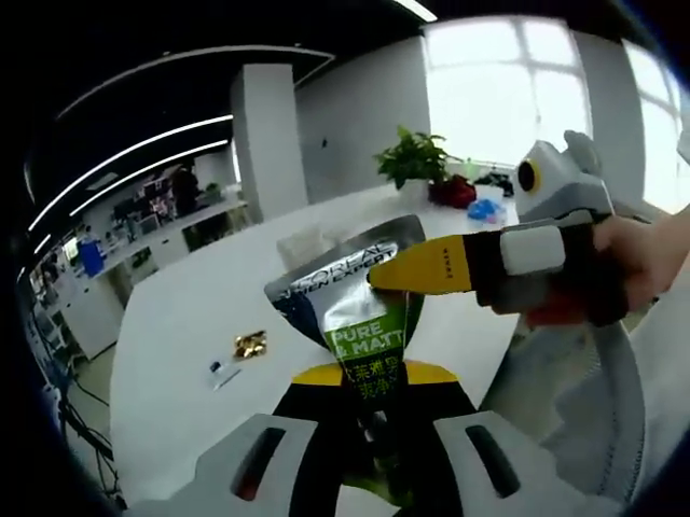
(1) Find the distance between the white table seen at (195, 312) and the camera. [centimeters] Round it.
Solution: Somewhere near 44 centimeters.
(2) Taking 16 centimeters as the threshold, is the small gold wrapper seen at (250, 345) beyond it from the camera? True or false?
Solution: True
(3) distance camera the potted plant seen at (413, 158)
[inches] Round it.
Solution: The depth is 37 inches.
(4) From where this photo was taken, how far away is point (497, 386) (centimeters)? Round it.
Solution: It's 23 centimeters away.
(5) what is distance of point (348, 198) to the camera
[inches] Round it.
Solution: Approximately 52 inches.
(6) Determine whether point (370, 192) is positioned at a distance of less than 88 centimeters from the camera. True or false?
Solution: False
